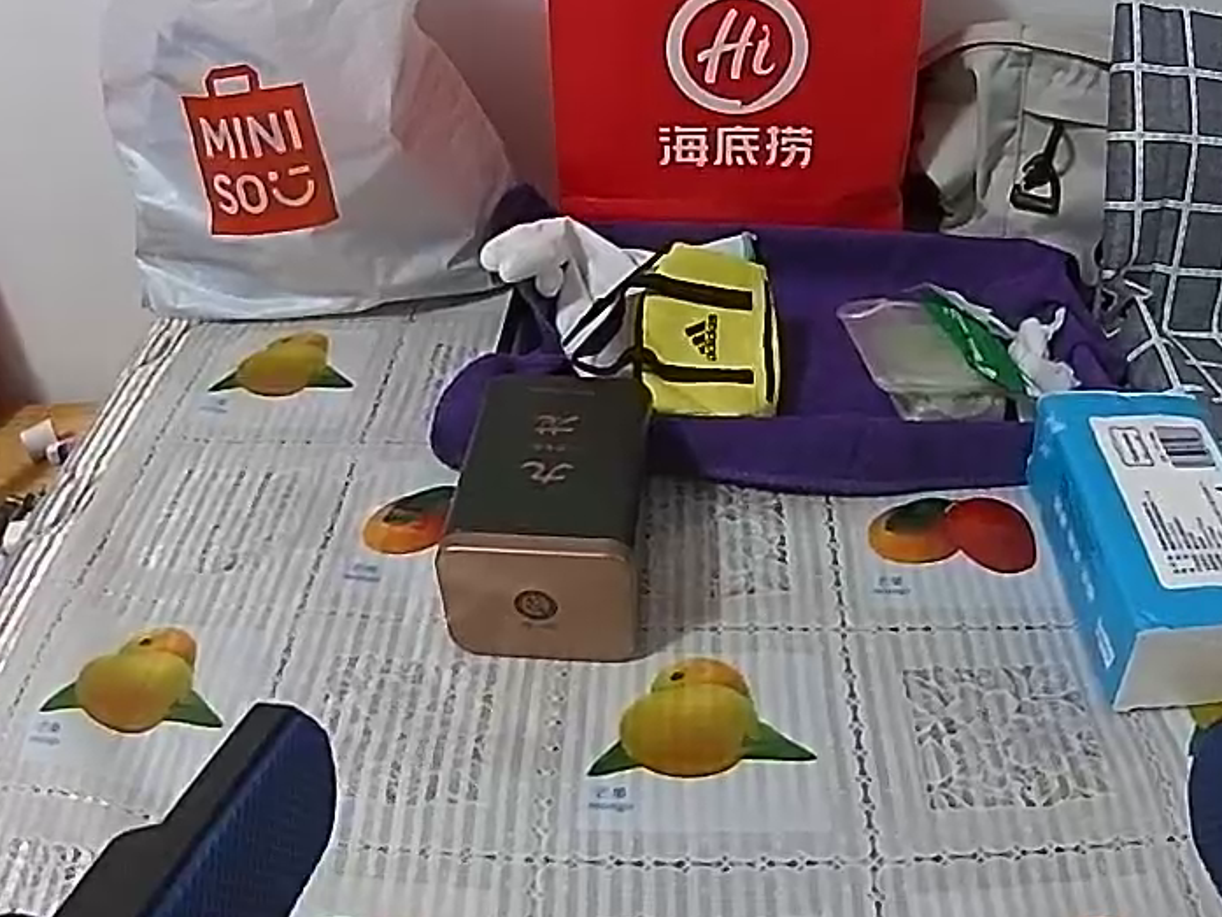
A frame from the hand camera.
1. The white Miniso bag at (307, 149) or the yellow pouch: which is more compact in the real world?
the yellow pouch
2. In the image, going from the white Miniso bag at (307, 149) to the yellow pouch, is the direction up or down?
down
3. relative to the white Miniso bag at (307, 149), is the stiff red bag at (737, 0) down or up in the photo
up
4. Taking the white Miniso bag at (307, 149) as reference, does the stiff red bag at (737, 0) lie to the right or left of it in the picture?
right
5. To get to the yellow pouch in this view, which way must the white Miniso bag at (307, 149) slide, left or right?
right
